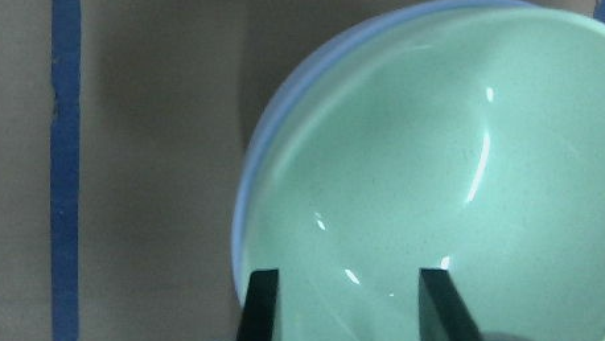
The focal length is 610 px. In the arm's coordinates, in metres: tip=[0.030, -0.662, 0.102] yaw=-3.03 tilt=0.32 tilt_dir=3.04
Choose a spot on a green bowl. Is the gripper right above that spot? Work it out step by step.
Green bowl: pixel (490, 140)
Spot straight below the gripper: (275, 206)
Error right in the picture ≈ 0.097 m
Error up in the picture ≈ 0.014 m
Picture right, in the arm's axes = (cos(yaw), sin(yaw)) = (cos(-3.03), sin(-3.03)) = (-0.994, -0.111)
Picture up, in the arm's axes = (-sin(yaw), cos(yaw)) = (0.111, -0.994)
Move = error right × picture right + error up × picture up = 0.097 × (-0.994, -0.111) + 0.014 × (0.111, -0.994) = (-0.095, -0.025) m
Target = tip + move = (0.030, -0.662) + (-0.095, -0.025) = (-0.065, -0.687) m
Distance to move = √((-0.095)² + (-0.025)²) = 0.098 m
Lined up (within 0.02 m)? 0.098 ≥ 0.02, so no
